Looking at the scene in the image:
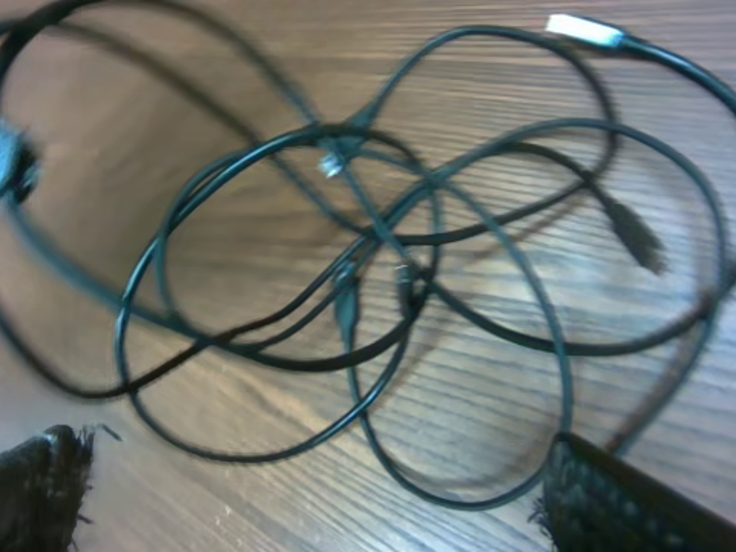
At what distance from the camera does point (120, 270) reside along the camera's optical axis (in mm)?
373

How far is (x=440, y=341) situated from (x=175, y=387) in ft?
0.621

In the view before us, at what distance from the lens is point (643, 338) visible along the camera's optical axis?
0.752 ft

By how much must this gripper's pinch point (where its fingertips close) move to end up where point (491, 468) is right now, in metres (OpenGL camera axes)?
(0.068, -0.059, -0.152)

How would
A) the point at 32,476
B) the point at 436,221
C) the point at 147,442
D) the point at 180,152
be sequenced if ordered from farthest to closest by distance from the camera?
the point at 180,152
the point at 147,442
the point at 436,221
the point at 32,476

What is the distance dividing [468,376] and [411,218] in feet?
0.296

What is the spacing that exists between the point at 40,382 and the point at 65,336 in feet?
0.157

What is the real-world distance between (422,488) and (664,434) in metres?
0.112

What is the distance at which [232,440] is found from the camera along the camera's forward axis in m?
0.309

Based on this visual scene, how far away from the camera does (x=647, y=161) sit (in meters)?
0.238

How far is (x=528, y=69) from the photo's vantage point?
26.6cm

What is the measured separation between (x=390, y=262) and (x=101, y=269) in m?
0.248

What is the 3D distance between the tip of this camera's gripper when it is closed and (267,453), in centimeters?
22.2

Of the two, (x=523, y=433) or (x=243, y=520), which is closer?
(x=523, y=433)

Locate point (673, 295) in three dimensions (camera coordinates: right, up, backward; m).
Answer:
(0.132, -0.008, -0.227)

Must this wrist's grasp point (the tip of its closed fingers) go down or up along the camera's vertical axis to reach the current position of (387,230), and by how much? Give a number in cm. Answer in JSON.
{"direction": "up", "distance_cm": 5.9}

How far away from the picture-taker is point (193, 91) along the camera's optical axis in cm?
37.0

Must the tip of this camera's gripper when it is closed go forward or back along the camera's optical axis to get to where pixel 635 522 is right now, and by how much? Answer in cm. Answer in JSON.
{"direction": "back", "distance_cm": 2.3}

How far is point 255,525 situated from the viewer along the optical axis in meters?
0.295

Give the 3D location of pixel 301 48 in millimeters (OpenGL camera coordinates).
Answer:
(-45, 154, -331)

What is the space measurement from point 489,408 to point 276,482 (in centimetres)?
13.4

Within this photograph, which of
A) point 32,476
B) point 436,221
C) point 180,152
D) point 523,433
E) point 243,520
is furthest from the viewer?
point 180,152

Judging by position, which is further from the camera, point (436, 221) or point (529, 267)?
point (436, 221)

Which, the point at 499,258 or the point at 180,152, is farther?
the point at 180,152

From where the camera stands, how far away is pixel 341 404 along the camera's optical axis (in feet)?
0.927

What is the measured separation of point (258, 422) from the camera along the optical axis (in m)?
0.304

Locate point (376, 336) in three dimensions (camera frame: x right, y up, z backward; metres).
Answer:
(0.004, -0.034, -0.279)
